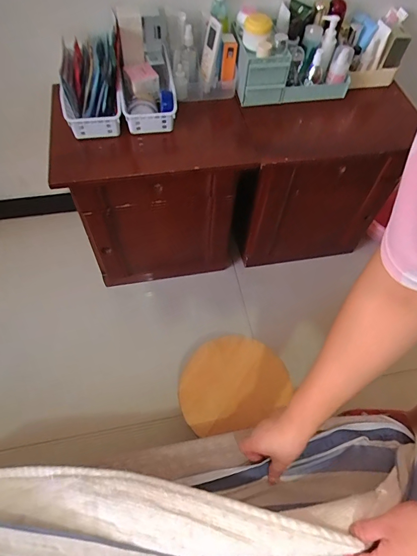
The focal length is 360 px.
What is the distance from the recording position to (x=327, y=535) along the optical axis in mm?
411

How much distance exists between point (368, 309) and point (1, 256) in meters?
1.350

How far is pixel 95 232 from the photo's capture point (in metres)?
0.914

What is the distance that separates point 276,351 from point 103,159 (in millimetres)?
717

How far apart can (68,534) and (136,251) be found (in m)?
0.704

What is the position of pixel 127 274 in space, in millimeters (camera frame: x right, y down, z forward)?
(-251, -12, 1116)

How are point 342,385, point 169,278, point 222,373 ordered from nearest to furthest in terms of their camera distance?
point 342,385 → point 222,373 → point 169,278

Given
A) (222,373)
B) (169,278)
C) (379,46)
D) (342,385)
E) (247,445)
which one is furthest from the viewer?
(169,278)

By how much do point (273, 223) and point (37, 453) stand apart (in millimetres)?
861

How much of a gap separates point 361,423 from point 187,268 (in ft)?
2.299

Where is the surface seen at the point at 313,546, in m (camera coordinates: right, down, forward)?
(0.118, 0.302, 0.408)

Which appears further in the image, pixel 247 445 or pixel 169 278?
pixel 169 278

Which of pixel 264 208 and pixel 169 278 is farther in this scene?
pixel 169 278

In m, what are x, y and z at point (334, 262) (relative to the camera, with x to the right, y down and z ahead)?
(0.429, -0.054, 1.238)

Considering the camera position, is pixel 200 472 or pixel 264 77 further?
pixel 264 77

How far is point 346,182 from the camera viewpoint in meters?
0.940

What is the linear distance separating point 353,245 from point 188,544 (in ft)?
3.298

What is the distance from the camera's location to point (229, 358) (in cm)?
80.2

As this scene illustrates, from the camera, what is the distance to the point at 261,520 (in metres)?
0.428

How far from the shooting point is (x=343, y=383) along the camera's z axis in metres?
0.445

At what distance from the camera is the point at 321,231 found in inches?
42.55

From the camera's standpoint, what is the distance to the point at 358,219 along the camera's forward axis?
41.68 inches

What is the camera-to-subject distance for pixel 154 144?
0.846 metres
